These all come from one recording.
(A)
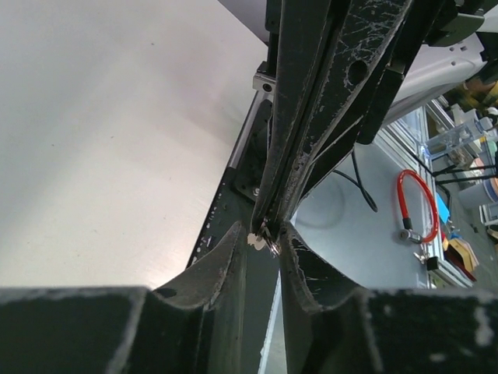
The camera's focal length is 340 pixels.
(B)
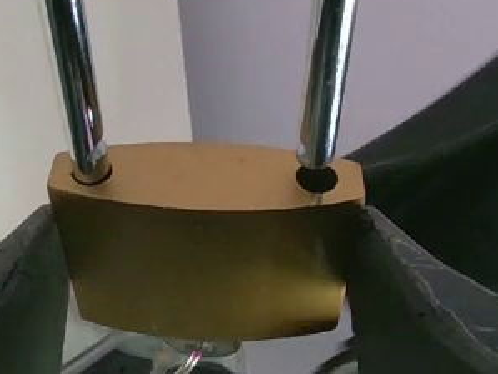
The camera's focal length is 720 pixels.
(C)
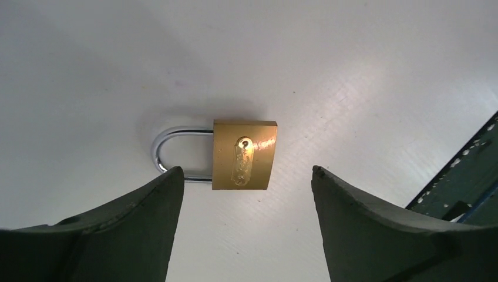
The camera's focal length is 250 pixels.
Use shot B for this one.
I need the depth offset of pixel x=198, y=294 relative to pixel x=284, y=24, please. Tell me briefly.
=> I'd say -25.2 inches.
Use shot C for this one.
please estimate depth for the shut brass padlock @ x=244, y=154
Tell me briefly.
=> Somewhere near 8.3 inches.
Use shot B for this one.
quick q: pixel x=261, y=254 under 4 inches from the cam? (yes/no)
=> No
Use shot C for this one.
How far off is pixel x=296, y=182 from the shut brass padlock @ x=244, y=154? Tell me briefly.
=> About 2.6 inches.
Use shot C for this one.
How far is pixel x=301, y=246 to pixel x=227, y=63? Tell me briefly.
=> It comes to 7.7 inches.
